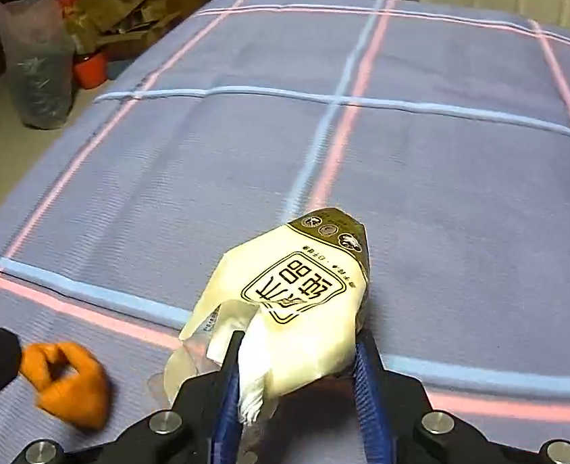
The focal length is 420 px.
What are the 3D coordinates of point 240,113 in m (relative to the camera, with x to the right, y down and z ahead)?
(-0.028, -0.074, 0.252)

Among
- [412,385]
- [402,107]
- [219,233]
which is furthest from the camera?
[402,107]

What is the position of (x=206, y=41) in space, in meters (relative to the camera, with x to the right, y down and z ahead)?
(-0.071, -0.169, 0.340)

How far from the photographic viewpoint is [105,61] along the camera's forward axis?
6.642ft

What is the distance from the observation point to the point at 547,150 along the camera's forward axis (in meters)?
0.200

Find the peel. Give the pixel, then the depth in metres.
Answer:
[70,381], 0.126 metres

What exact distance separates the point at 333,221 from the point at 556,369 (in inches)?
3.98

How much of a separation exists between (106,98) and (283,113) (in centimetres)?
15.6

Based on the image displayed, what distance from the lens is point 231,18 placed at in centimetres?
37.1

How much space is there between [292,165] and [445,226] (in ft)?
0.274

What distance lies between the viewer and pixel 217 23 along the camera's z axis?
0.368 meters

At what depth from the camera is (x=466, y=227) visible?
0.569 feet

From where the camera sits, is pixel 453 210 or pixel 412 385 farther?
pixel 453 210

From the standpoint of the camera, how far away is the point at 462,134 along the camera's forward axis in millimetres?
215

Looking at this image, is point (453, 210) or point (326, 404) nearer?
point (326, 404)

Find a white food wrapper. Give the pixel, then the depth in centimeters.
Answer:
(295,300), 10.8 centimeters

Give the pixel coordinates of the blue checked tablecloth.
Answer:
(472, 191)

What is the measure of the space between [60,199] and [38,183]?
0.035m

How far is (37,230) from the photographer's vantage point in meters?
0.210

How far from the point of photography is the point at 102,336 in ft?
0.527
